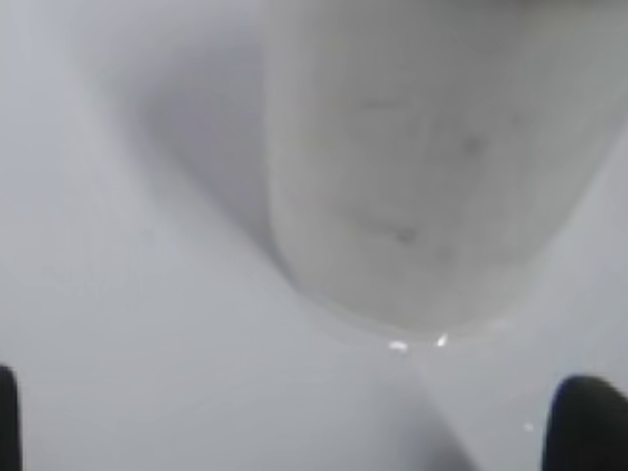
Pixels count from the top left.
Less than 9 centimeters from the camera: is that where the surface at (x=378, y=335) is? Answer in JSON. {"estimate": false}
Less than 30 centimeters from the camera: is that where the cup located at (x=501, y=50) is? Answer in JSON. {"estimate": true}
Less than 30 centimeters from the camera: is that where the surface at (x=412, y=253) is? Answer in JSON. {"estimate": true}
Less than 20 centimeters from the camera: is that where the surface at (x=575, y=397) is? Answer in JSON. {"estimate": true}
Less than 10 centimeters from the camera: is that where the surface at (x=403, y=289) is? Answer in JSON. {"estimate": false}
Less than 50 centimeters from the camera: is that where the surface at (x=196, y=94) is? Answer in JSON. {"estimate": true}
